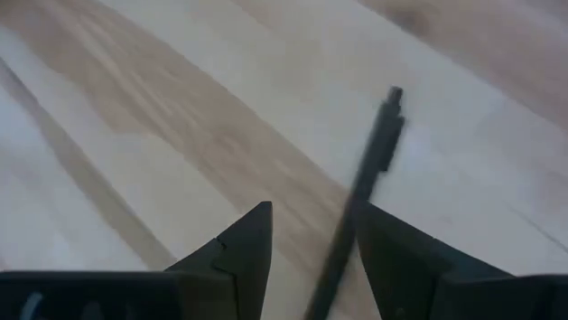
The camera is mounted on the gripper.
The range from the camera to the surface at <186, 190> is 17 centimetres.
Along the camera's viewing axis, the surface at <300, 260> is 15 centimetres out.
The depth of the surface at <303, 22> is 18 centimetres.
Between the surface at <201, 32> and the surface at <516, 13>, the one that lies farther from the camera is the surface at <201, 32>.
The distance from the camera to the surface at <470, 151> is 14 centimetres.
